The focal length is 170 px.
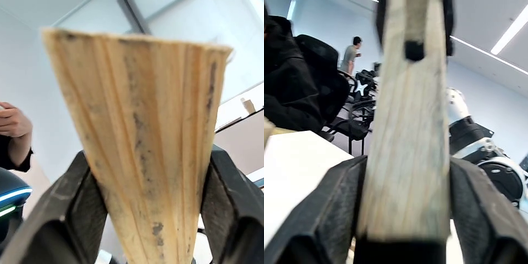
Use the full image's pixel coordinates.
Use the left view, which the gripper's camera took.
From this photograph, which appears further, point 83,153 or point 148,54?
point 83,153

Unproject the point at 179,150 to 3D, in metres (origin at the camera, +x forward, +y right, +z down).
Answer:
(0.058, 0.017, 0.007)

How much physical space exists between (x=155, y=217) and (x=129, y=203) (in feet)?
0.044

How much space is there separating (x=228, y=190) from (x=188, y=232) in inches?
1.47

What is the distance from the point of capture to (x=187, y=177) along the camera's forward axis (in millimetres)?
61

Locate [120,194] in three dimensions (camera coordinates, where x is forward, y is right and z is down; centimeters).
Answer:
(6.5, -0.5, 2.4)

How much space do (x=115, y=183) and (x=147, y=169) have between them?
0.014 metres

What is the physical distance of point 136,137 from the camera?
0.184 ft

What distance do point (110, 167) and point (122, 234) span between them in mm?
38

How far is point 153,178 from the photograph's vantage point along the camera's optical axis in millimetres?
60

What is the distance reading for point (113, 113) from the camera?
55 millimetres

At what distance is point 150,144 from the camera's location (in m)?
0.056

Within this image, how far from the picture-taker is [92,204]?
2.48 inches

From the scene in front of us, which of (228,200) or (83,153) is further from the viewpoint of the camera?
(83,153)

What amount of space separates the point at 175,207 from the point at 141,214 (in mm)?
15

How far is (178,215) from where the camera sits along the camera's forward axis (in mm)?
68

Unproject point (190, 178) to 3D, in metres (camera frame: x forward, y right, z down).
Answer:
(0.062, 0.023, 0.018)

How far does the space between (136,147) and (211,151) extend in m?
0.034

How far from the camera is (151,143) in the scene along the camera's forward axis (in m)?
0.056

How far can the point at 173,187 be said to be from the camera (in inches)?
2.44
